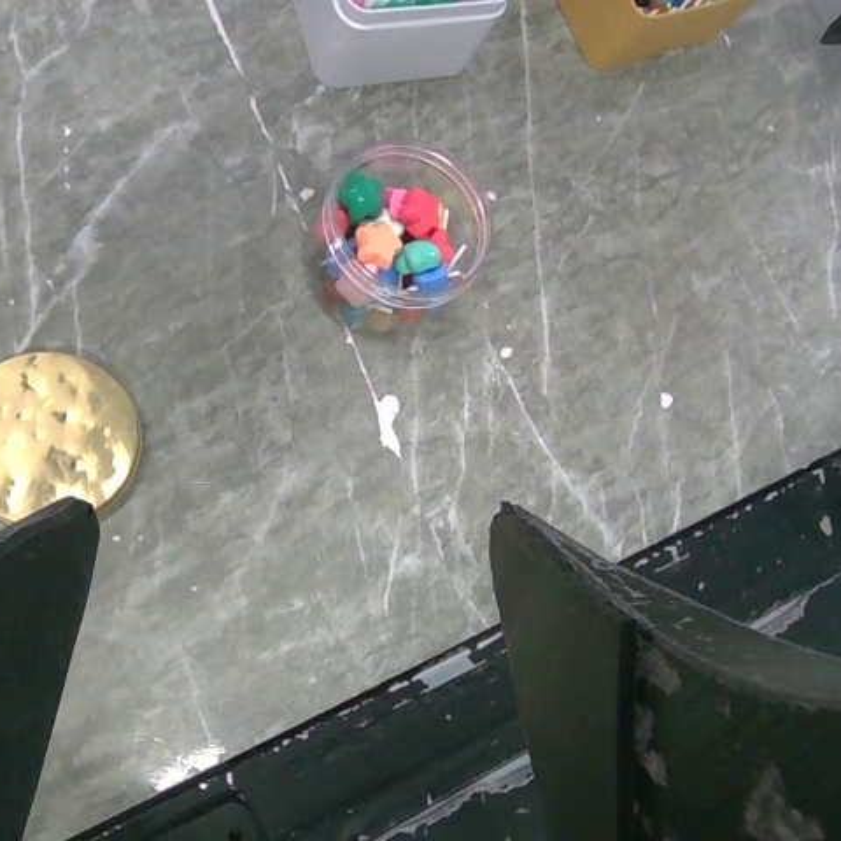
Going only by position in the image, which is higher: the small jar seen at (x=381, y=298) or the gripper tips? The small jar seen at (x=381, y=298)
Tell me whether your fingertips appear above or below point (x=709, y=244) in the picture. Below
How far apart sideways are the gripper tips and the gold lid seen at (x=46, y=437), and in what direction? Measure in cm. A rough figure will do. Left by 12 cm
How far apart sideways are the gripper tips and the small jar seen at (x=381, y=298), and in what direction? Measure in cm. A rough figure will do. Right by 3 cm
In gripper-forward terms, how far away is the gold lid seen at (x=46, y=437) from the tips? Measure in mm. 135 mm
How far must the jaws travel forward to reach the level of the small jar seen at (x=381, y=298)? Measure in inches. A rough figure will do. 8 in
